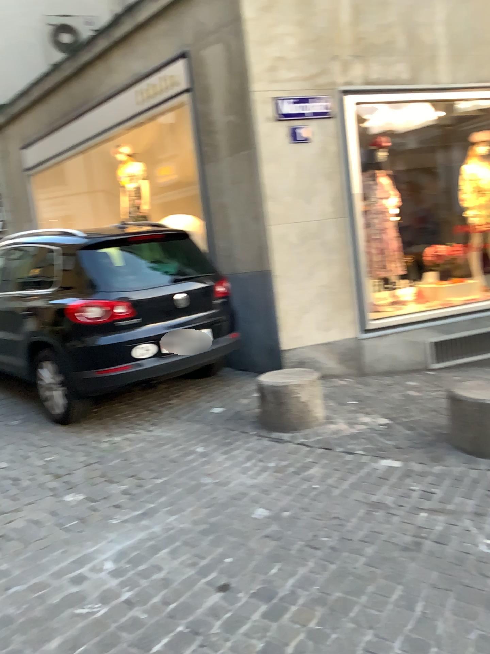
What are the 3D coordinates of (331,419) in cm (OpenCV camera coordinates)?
(71, 79, 436)

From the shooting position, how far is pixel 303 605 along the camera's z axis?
218 centimetres

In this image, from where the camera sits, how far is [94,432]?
439 centimetres

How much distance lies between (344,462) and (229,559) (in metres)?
1.27

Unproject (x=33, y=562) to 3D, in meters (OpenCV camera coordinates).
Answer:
(-1.00, 1.14, 2.57)

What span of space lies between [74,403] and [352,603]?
313cm

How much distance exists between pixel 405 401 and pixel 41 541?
312cm

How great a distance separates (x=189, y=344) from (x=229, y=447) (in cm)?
111

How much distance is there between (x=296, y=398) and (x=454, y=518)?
1537mm

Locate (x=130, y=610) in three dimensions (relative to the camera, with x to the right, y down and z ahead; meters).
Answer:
(-0.46, 1.17, 2.19)

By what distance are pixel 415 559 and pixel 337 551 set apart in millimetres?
355

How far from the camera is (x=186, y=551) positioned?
2605mm

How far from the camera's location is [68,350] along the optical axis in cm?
443

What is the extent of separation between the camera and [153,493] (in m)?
3.23

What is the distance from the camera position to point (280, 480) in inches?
131

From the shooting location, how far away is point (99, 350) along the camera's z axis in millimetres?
4375

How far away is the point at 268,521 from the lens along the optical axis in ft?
9.39

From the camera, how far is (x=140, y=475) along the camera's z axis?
349cm
